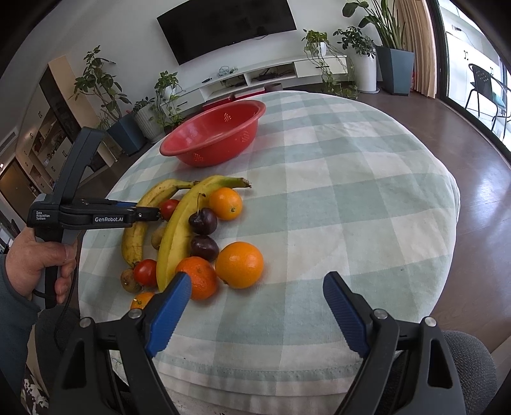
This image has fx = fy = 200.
**How far should the banana @ (174, 247) move left/right, up/down and forward/back, in the camera's frame, to reach where the red bowl @ (236, 120) is? Round it.**
Right: 4 cm, up: 23 cm and forward: 18 cm

**If someone slid the small orange @ (226, 202) over to the red bowl @ (236, 120), would it travel up or down in the frame?**
Up

**If the red bowl @ (236, 120) stays put, does the small orange @ (226, 202) need a nudge closer to the camera or farther from the camera to meet it?**
Farther

**Can you tell me if the small orange @ (226, 202) is too wide for a gripper that opens to 1 cm? Yes or no?**
Yes

